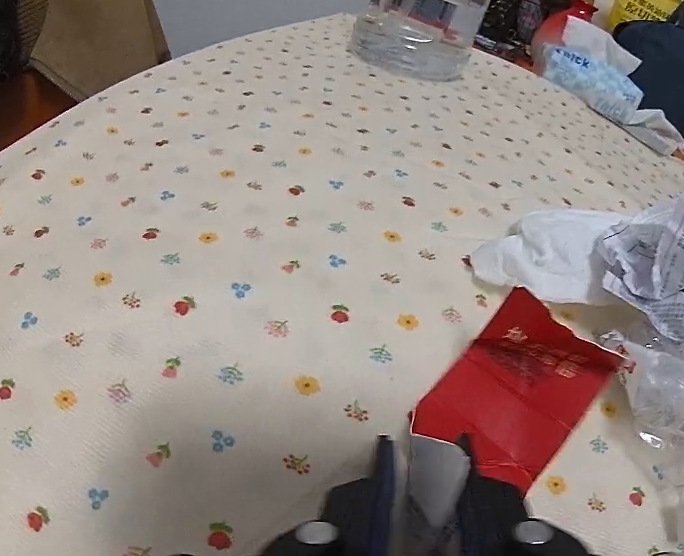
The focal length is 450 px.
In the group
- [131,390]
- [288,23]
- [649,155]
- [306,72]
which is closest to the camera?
[131,390]

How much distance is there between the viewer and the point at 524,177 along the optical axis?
0.278 m

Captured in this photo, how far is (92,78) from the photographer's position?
1.229 ft

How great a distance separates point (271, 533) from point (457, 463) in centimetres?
5.3

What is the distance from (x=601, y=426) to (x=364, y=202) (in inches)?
5.80

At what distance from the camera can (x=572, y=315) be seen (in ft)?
0.611

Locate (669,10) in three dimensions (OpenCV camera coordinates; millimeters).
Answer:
(547, -520, 538)

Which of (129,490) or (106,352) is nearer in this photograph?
(129,490)

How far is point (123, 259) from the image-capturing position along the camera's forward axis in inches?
6.43

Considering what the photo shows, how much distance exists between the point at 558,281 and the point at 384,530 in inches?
5.23

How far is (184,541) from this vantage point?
0.317 feet

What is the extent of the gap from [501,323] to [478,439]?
0.038 m

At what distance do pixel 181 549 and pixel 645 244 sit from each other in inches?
7.98

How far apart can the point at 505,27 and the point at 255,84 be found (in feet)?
2.076

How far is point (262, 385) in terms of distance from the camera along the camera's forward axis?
0.445 ft

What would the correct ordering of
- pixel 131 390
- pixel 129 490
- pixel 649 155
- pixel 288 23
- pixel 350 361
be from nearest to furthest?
1. pixel 129 490
2. pixel 131 390
3. pixel 350 361
4. pixel 649 155
5. pixel 288 23

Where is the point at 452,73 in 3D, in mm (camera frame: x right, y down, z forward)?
(99, -203, 395)

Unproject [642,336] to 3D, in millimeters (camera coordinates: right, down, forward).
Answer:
(124, 22, 154)

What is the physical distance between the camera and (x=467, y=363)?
0.146 m

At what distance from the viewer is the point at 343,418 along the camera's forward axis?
0.132 meters

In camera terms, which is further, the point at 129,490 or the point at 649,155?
the point at 649,155

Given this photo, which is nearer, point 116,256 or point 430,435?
point 430,435

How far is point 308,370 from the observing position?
0.143m
